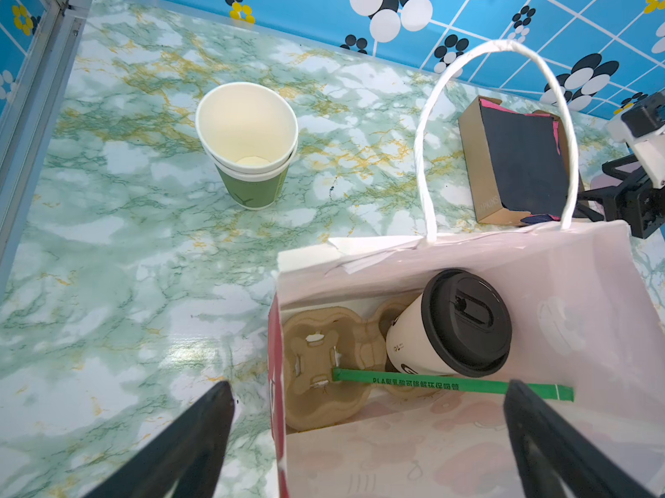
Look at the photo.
Which lies at a shorter distance from the camera: the point at (263, 44) or the point at (596, 139)? Tell me briefly. -> The point at (263, 44) is nearer the lens.
Is the distance from the camera to the point at (124, 231) greater than the distance to the point at (464, 366)? Answer yes or no. -> yes
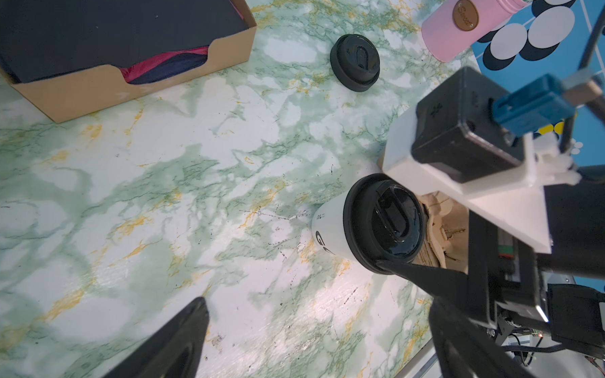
Which lies at a shorter distance from the camera: the point at (281, 193) or the point at (212, 237)? Tell me briefly. -> The point at (212, 237) is nearer the lens.
Is the distance from the camera to the point at (402, 129) greater than the distance to the point at (467, 312)? Answer yes or no. -> no
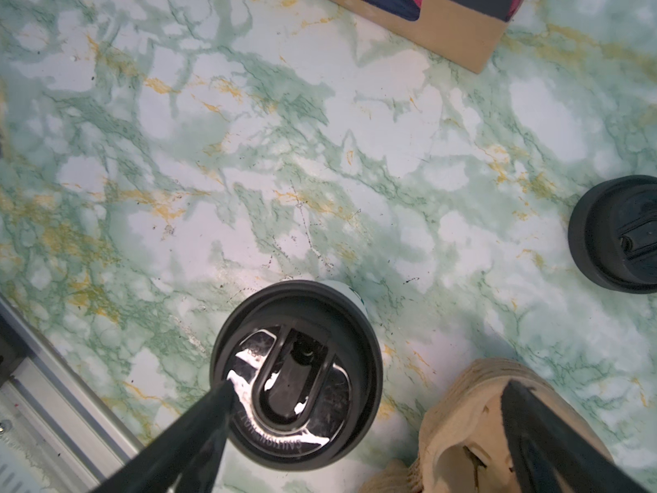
Which lies at a shorter distance from the camera: the point at (574, 457) or the point at (343, 173)? Tell me briefly. -> The point at (574, 457) is nearer the lens.
Is the distance from the camera to the point at (143, 459) greater than the distance to the point at (125, 83)? Answer yes or no. -> no
